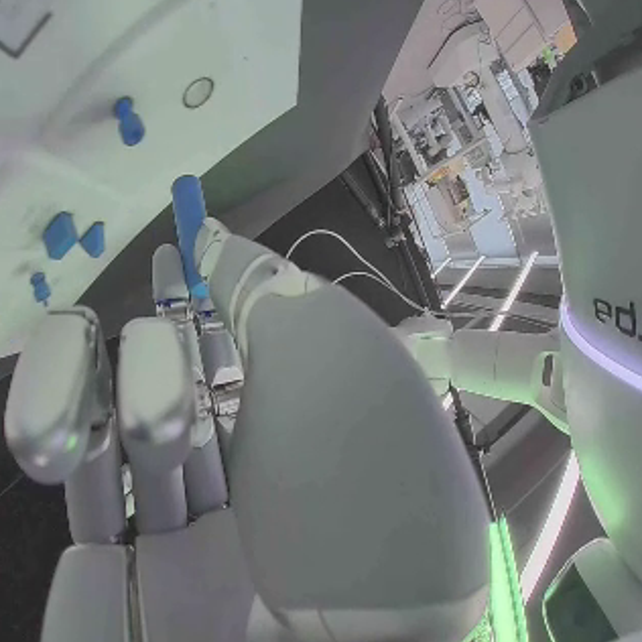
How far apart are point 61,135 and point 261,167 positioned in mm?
263

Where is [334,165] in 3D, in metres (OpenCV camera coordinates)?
(0.033, -0.265, 0.559)

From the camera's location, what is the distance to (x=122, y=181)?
0.16 metres

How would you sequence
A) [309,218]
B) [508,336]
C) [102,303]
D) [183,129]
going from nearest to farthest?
[183,129] → [102,303] → [508,336] → [309,218]

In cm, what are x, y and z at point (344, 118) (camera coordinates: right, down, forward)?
(4.1, -23.8, 37.0)

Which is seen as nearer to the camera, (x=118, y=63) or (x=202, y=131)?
(x=118, y=63)

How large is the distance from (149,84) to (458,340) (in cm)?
48.1

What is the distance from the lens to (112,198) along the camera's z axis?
0.16 metres

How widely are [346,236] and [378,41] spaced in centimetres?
47.7

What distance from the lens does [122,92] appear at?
10.2 cm

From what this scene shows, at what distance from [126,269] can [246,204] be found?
8.07 inches

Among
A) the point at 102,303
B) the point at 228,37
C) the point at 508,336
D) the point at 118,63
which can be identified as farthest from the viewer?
the point at 508,336

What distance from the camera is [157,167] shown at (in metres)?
0.18

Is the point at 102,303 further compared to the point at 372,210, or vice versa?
the point at 372,210

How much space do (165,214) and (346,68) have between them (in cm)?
23.4

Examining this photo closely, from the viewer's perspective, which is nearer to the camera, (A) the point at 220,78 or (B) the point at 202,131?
(A) the point at 220,78

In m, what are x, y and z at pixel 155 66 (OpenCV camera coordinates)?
(-0.082, -0.111, 0.105)

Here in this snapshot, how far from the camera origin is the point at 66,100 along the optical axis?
0.08m

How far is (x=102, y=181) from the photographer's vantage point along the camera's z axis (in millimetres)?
140

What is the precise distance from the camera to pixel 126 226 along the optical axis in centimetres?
21.7

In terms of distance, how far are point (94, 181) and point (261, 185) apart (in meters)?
0.28

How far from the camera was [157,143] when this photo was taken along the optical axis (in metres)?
0.16

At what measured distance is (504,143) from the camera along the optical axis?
225.5 cm
